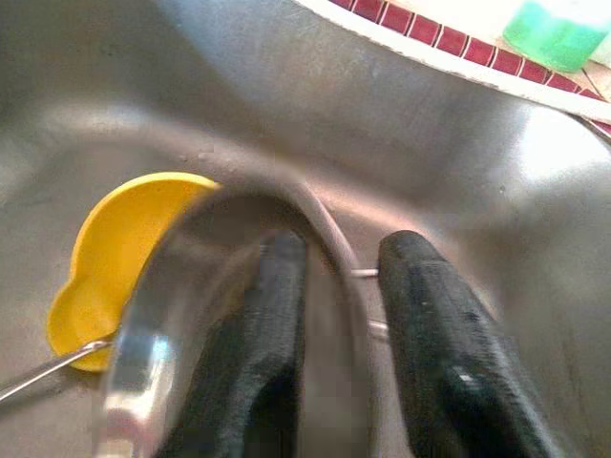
Question: Give the depth of the metal bowl at column 191, row 286 relative to the camera. (in inches) Just the number.
Answer: 7.1

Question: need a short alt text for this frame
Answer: A gripper reaching into a metal sink that holds a shiny metal vessel and a yellow plastic item.

Question: the point at column 371, row 112 further than 24 inches from cam
Return a boolean.
Answer: False

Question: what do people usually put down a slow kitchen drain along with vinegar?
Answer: Baking soda

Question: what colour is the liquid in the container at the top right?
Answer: It's a bright minty green.

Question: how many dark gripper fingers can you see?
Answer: There are two dark gripper fingers in view.

